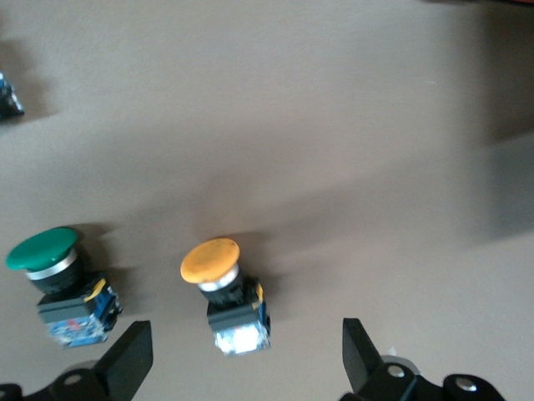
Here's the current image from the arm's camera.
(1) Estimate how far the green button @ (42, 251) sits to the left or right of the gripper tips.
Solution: 12.9 cm left.
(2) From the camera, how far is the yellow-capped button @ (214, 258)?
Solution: About 19.8 cm.
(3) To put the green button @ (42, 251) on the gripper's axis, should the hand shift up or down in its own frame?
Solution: Shift up.
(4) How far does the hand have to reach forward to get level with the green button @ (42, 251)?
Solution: Still 3.4 cm.
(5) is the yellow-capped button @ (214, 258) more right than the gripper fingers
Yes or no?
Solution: No
